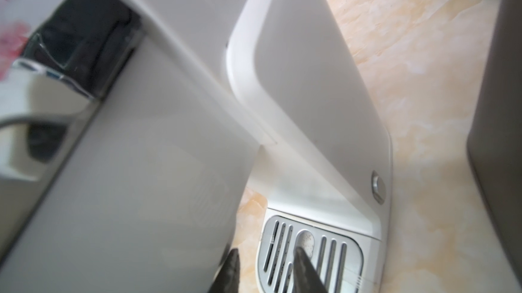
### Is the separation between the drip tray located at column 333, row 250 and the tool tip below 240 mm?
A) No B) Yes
B

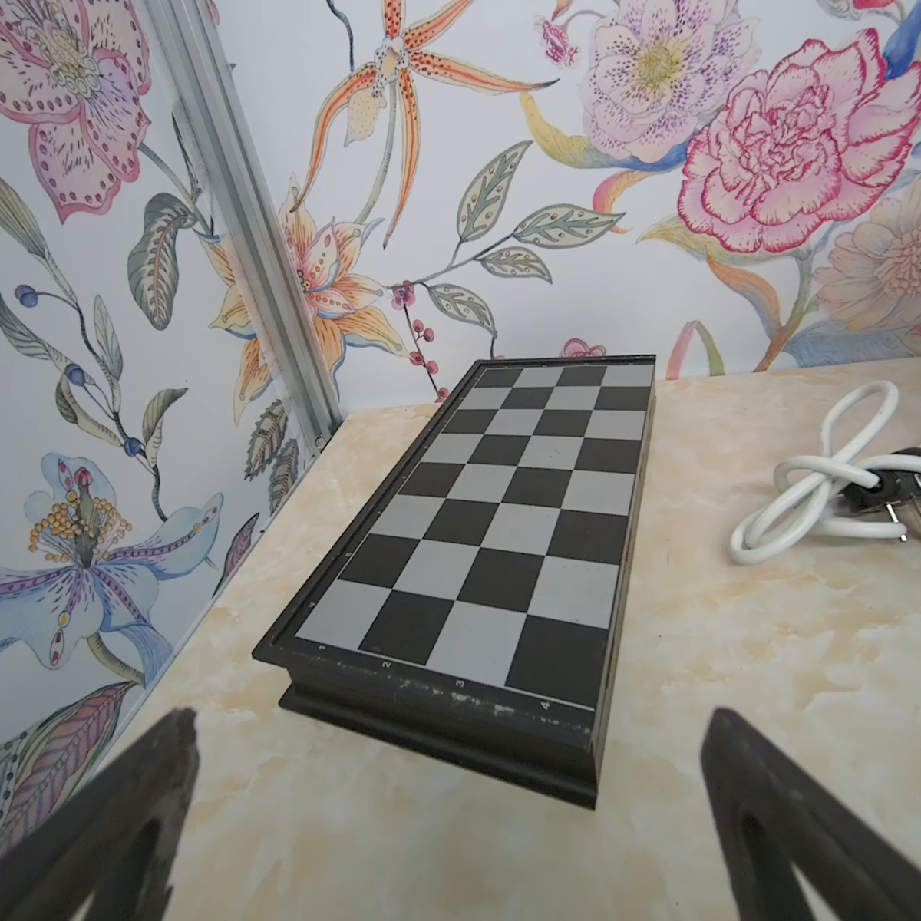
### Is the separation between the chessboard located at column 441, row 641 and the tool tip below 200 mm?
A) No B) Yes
B

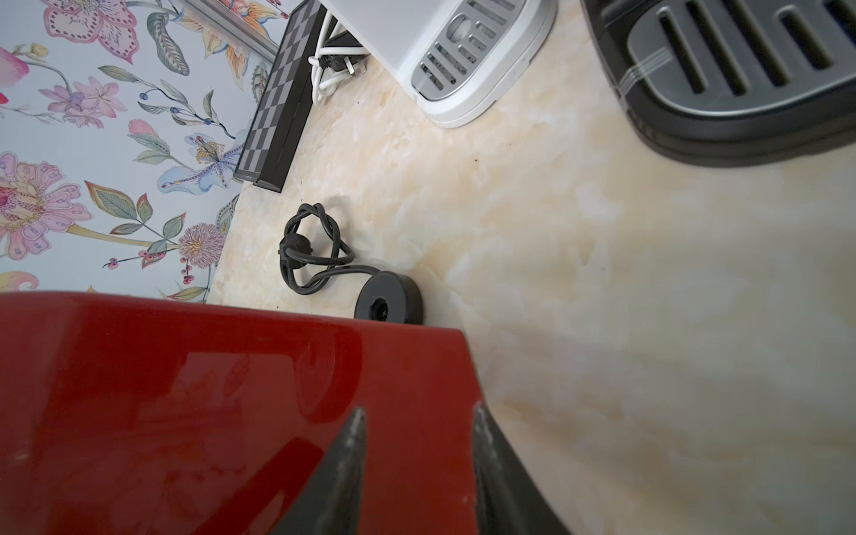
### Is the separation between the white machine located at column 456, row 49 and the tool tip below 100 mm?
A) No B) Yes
A

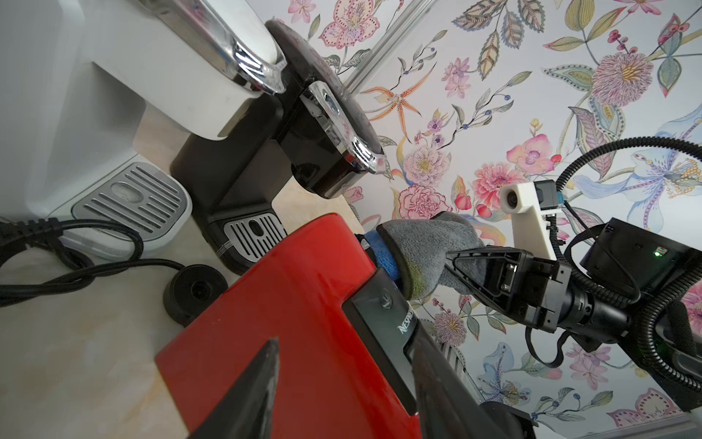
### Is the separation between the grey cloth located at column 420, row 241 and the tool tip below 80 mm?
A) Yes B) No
B

